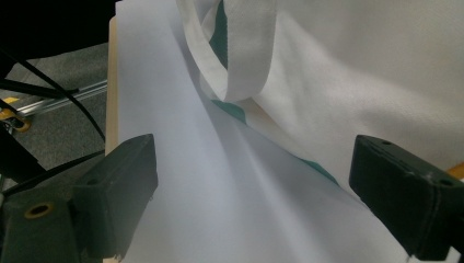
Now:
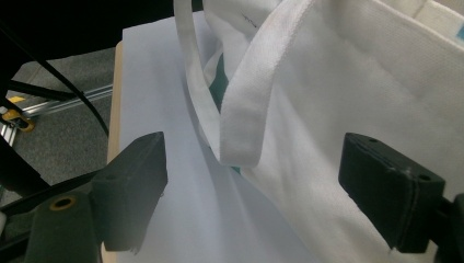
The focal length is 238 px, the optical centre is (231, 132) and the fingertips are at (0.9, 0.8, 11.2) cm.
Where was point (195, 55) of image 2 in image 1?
[192, 11]
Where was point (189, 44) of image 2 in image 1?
[186, 2]
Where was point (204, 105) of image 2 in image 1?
[204, 58]
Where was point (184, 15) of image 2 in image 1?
out of view
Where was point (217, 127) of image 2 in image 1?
[220, 75]
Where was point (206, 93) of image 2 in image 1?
[206, 47]
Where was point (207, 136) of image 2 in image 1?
[210, 84]
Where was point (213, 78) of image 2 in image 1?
[213, 30]
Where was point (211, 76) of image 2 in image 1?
[210, 30]
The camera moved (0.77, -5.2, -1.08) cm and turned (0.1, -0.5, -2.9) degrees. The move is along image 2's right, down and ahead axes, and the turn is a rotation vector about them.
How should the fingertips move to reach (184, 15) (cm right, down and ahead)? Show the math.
Same point in image 1: out of view, so can't triangulate
Estimated depth ≈ 25.9 cm
Right of the camera = (x − centre x) × depth / focal length = (184 − 231) × 25.9 / 238 = -5.1 cm
Down from the camera = (y − centre y) × depth / focal length = (15 − 132) × 25.9 / 238 = -12.7 cm
From the fingertips = (right, down, depth) − fingertips = (-5.1, -12.7, 25.9) − (0.9, 0.8, 11.2) = (-6.0, -13.5, 14.7) cm
Between the fingers? no
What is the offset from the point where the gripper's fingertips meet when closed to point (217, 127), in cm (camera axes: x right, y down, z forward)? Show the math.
Same point in image 1: (220, 75)
Lens distortion: small
Corrected for the turn = (220, 75) rotated by (-0.1, 0.5, 2.9) degrees = (225, 75)
Shift in y = 75 − 127 = -52 px
Pixels from centre = 75 − 132 = -57 px
Depth = (focal length × move down − pixels from centre × move ahead) / shift = (238 × (-5.2) − (-57) × (-1.08)) / (-52) = (-1237.6 − 61.56) / (-52) = -1299.16 / (-52) = 25.0 cm
Right of the camera = (x − centre x) × depth / focal length = (217 − 231) × 25.0 / 238 = -1.5 cm
Down from the camera = (y − centre y) × depth / focal length = (127 − 132) × 25.0 / 238 = -0.5 cm
From the fingertips = (right, down, depth) − fingertips = (-1.5, -0.5, 25.0) − (0.9, 0.8, 11.2) = (-2.4, -1.3, 13.8) cm
Between the fingers? no
